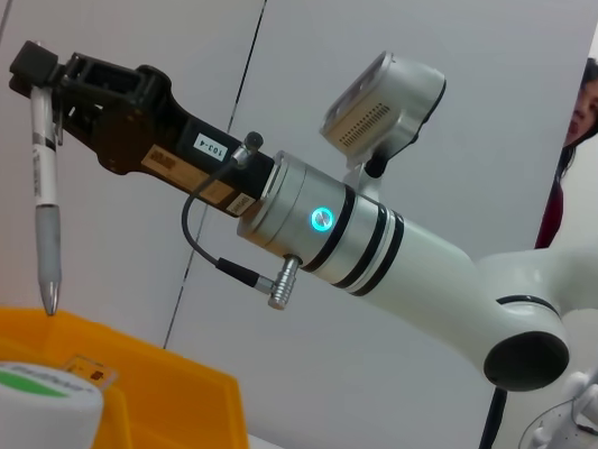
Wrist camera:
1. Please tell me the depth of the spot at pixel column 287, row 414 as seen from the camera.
82.7 cm
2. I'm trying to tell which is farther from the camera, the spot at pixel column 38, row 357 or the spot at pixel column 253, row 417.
The spot at pixel column 253, row 417
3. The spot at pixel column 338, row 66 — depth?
85.4 cm
